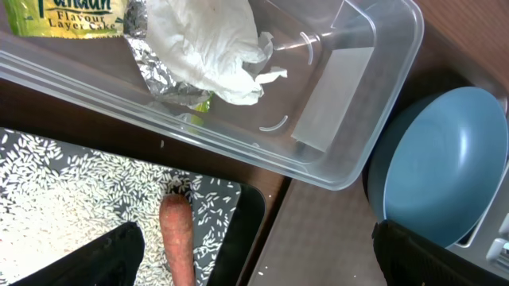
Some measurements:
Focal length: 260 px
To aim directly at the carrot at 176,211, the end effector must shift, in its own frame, down.
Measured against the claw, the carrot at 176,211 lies left.
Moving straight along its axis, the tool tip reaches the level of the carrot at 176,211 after 9 centimetres.
